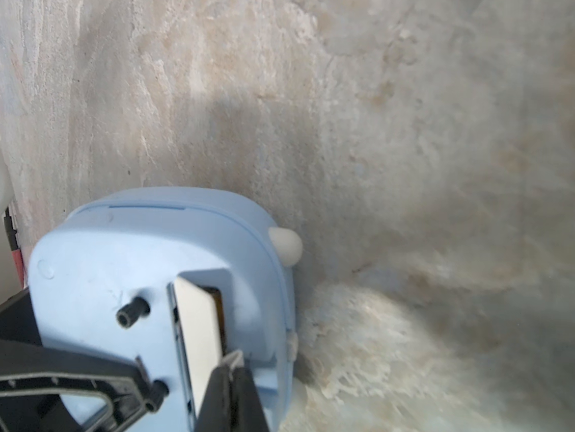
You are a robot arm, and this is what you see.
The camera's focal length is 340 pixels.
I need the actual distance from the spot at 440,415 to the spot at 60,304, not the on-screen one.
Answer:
12.4 cm.
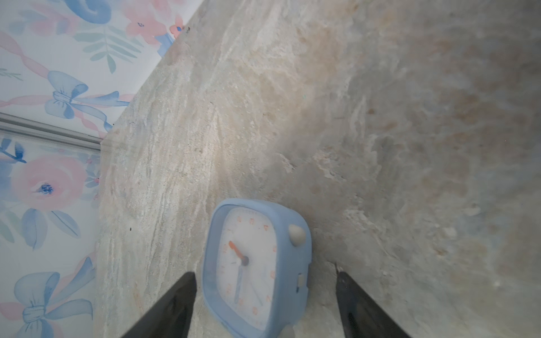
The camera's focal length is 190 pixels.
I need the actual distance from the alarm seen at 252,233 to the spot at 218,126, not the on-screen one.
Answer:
15.0 cm.
